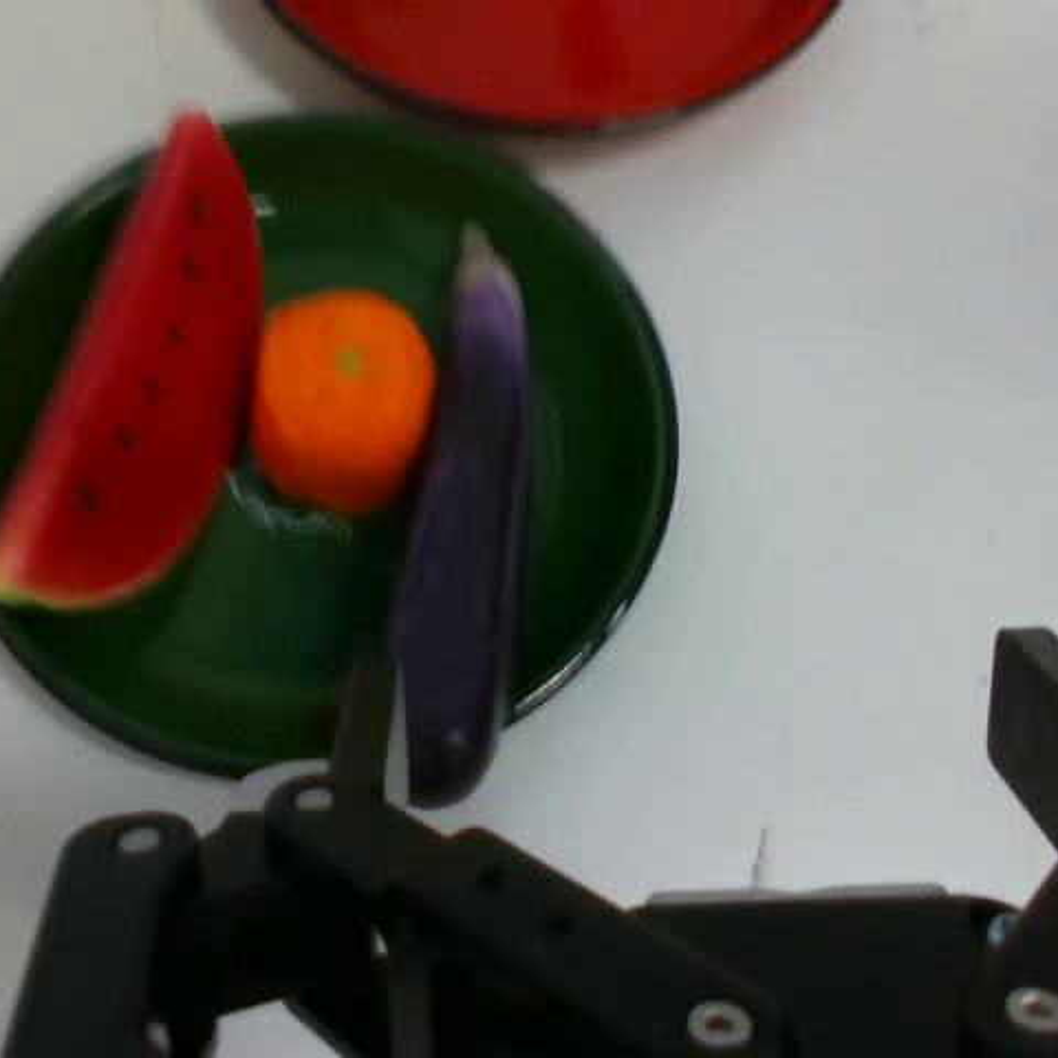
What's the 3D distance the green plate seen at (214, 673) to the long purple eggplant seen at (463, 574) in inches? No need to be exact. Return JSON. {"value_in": 4}
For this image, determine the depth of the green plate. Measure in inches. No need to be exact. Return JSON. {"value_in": 16}
